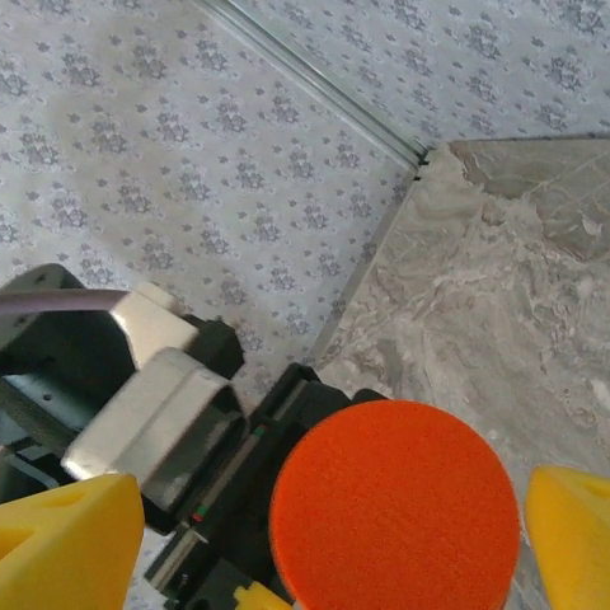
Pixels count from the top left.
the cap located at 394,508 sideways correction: Right: 0.5 inches.
